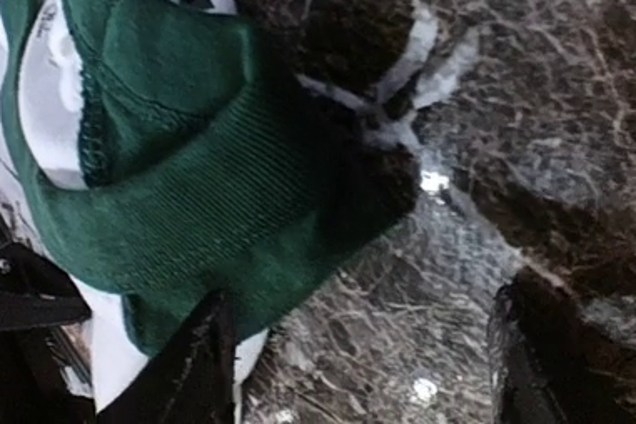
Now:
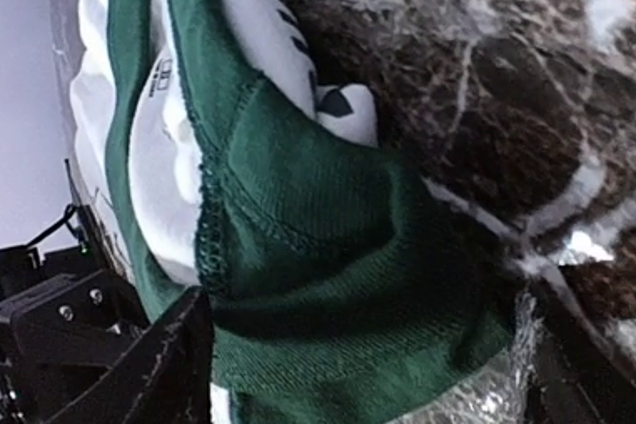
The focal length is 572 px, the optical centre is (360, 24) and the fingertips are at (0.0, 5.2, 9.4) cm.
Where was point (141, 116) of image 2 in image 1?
[29, 55]
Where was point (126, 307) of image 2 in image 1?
[34, 276]
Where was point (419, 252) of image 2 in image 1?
[270, 97]
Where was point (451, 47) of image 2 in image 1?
out of view
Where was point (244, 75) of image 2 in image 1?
out of view
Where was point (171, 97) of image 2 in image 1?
[57, 29]
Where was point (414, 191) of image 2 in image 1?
[262, 43]
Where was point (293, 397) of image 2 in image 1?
[180, 293]
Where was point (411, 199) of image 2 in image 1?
[259, 50]
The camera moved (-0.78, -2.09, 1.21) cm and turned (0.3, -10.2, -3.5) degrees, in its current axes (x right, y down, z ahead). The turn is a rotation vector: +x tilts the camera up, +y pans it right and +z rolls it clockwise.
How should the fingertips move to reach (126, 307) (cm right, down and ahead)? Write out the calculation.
In image 1: (34, 276)
Lens distortion: significant, but it mostly cancels in the depth
Corrected for the turn = (34, 276) rotated by (-0.3, 10.2, 3.5) degrees = (144, 243)
Disparity in y = 243 - 307 = -64 px
Pixels from centre = 243 - 24 = 219 px
Depth = (focal length · move down - pixels from centre · move ahead) / disparity = (572 · (-2.09) - 219 · 1.21) / (-64) = (-1195.48 - 264.99) / (-64) = -1460.47 / (-64) = 22.8 cm
Right of the camera ≈ -10.9 cm
Down from the camera ≈ 13.1 cm
From the fingertips = (right, down, depth) - fingertips = (-10.9, 13.1, 22.8) - (0.0, 5.2, 9.4) = (-10.9, 7.9, 13.4) cm
Is that point where the fingertips would close? no
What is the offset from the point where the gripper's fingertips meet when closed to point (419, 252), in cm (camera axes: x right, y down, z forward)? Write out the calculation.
In image 1: (270, 97)
Lens distortion: too large to triangulate
Depth by eye ≈ 8.9 cm
Right of the camera ≈ 1.0 cm
Down from the camera ≈ 3.8 cm
From the fingertips = (right, down, depth) - fingertips = (1.0, 3.8, 8.9) - (0.0, 5.2, 9.4) = (1.0, -1.4, -0.5) cm
Is that point where the fingertips would close? maybe
